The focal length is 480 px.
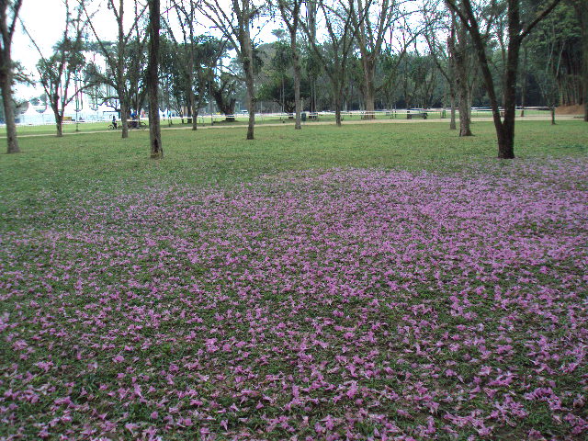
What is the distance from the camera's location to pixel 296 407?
2.53m

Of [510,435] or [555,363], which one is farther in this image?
[555,363]

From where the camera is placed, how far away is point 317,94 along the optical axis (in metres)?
62.9

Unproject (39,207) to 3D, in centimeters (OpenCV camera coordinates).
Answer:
(-412, -22, 782)

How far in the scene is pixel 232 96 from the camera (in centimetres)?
6938

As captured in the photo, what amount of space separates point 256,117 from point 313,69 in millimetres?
9259

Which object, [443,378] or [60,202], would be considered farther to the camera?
[60,202]

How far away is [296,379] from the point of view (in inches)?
109

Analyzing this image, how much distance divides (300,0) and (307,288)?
2460cm

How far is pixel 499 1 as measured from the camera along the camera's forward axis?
59.9 ft

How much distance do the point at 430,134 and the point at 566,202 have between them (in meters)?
14.6

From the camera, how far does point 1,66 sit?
663 inches

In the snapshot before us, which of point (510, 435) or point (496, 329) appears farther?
point (496, 329)

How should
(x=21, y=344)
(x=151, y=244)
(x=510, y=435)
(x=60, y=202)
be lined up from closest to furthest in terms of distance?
1. (x=510, y=435)
2. (x=21, y=344)
3. (x=151, y=244)
4. (x=60, y=202)

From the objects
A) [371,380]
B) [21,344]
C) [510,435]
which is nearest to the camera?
[510,435]

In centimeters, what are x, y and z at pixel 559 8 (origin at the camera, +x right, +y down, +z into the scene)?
(1634, -1305, 2970)

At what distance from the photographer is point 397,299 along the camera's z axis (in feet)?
12.5

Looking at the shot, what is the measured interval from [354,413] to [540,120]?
1261 inches

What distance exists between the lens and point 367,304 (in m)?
3.76

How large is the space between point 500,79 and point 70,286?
50.5 metres

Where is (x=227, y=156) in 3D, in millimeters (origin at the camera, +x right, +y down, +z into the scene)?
(-1981, -1899, 14328)

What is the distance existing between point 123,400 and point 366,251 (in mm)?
3021

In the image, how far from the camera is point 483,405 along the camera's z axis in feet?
8.13
